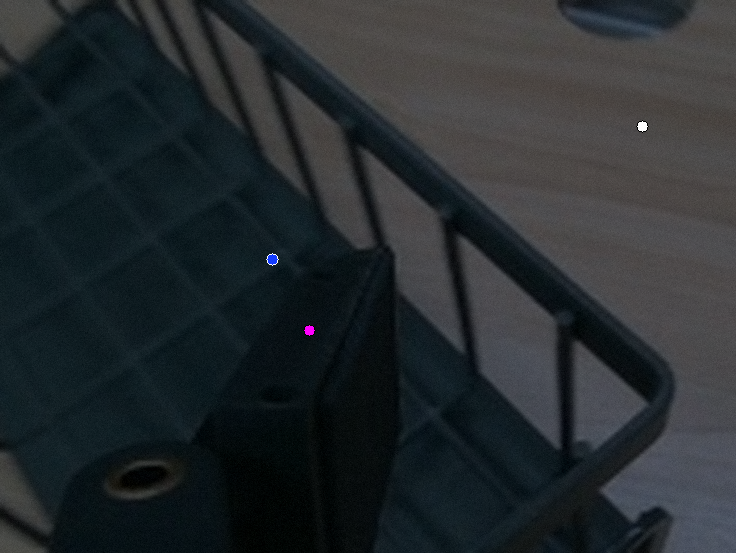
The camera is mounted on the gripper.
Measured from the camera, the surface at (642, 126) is twenty-seven centimetres away.
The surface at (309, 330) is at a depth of nine centimetres.
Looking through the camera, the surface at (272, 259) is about twenty-five centimetres away.
